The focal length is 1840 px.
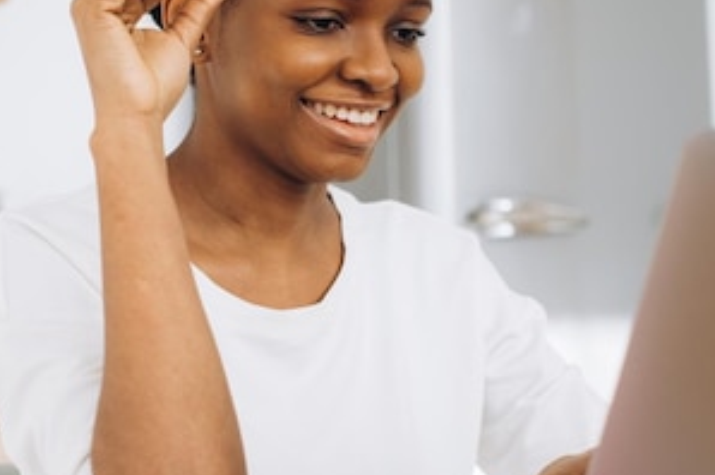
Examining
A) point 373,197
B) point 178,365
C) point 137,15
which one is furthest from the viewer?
point 373,197

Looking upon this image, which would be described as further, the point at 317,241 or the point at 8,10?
the point at 8,10

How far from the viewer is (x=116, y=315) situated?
1.28 metres

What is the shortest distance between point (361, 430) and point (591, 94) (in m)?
1.85

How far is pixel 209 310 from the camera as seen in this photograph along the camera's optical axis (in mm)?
1556

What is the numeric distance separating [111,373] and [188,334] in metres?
0.06

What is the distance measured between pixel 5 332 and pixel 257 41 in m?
0.34

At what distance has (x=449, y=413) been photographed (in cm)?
167

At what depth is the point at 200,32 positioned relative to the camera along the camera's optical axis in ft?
4.99

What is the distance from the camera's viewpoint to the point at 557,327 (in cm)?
327

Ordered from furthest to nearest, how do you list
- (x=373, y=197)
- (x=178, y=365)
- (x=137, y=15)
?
(x=373, y=197)
(x=137, y=15)
(x=178, y=365)

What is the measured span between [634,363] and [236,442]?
0.47m

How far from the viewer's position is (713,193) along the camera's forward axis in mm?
872

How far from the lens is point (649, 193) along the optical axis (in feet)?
11.1

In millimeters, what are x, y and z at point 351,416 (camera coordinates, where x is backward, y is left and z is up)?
(-1586, 5, -154)

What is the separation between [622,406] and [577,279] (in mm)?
2422

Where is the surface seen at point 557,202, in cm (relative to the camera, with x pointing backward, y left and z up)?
(-327, -35, 6)

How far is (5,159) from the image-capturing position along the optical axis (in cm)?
324

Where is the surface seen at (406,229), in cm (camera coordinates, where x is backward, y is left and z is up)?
(-178, -5, 1)

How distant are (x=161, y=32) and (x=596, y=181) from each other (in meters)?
1.90

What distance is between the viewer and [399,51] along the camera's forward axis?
1.63 meters
